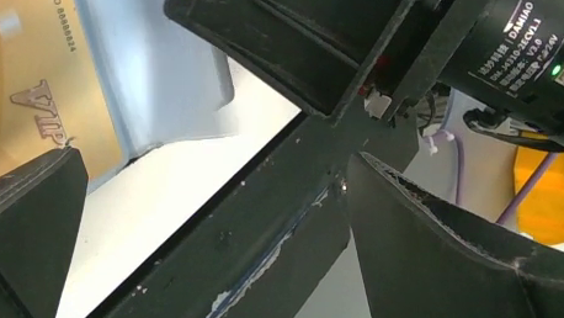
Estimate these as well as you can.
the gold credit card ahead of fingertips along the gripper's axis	0.056 meters
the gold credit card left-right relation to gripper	left
